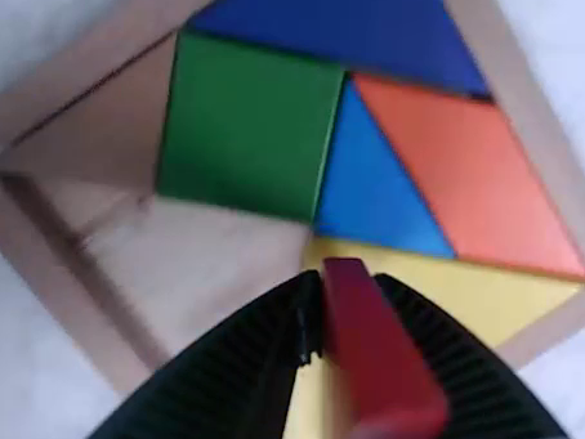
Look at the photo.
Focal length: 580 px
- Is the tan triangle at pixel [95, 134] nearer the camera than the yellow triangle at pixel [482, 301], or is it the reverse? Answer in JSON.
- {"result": "tan triangle"}
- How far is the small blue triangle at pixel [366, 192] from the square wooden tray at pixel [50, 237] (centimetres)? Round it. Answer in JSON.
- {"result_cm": 8}
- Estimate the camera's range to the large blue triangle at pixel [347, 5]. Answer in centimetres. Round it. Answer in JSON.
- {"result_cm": 14}
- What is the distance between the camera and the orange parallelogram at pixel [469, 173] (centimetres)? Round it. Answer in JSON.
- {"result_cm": 15}
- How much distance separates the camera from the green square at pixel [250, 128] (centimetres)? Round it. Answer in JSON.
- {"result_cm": 14}
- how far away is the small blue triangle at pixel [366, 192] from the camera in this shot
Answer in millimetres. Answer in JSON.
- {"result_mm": 148}
